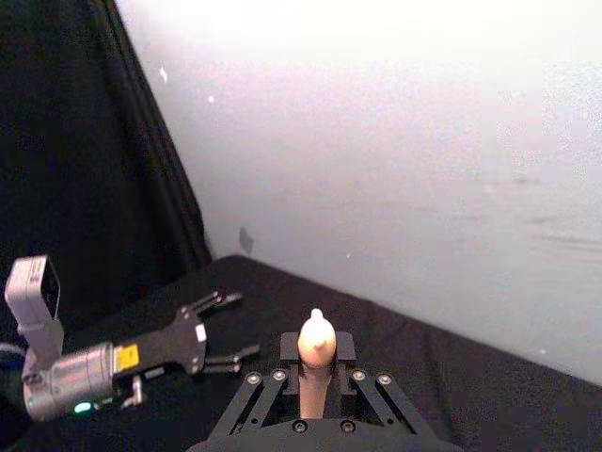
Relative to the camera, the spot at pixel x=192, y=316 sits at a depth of 419mm.
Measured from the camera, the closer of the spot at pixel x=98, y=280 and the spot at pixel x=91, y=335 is the spot at pixel x=91, y=335.
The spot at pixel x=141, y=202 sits 963mm from the camera.
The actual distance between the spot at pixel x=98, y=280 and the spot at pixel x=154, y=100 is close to 471mm.
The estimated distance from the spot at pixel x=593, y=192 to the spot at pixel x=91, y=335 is 824mm.
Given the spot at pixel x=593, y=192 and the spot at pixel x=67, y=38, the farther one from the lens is the spot at pixel x=67, y=38.
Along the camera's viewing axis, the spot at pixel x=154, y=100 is 922mm out.
